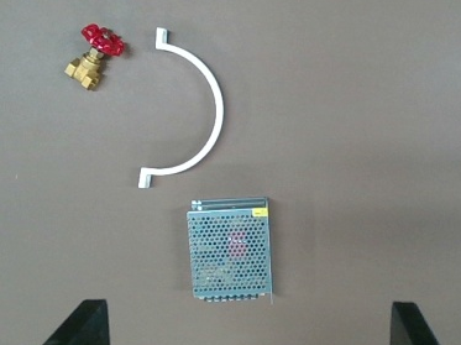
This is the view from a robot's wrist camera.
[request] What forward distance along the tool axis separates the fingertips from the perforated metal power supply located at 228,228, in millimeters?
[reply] Roughly 417 mm.
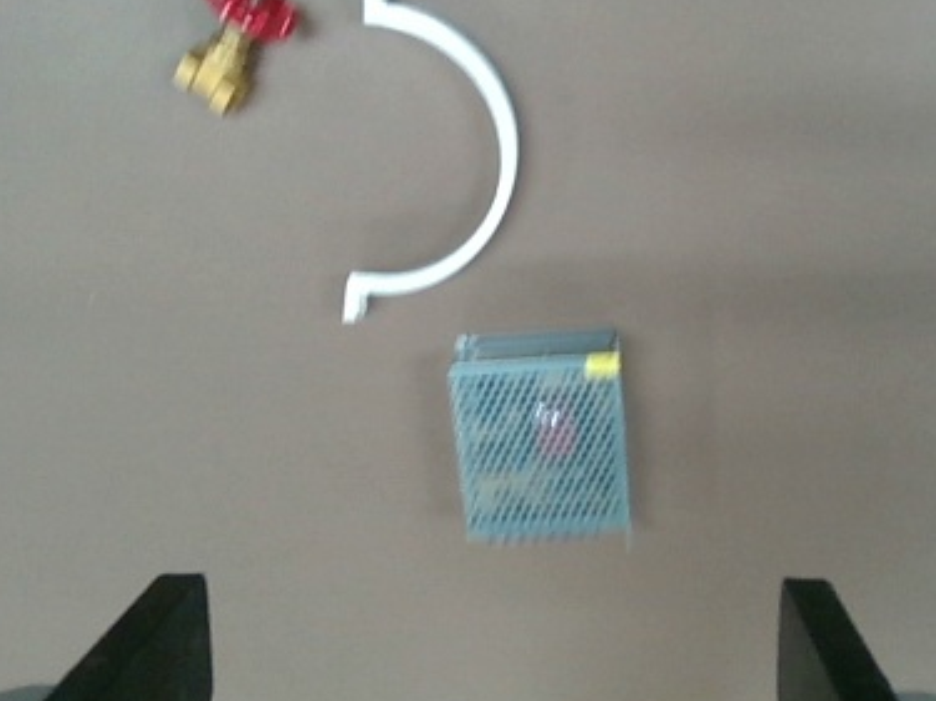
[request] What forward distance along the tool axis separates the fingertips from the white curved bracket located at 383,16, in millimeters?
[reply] Roughly 383 mm.
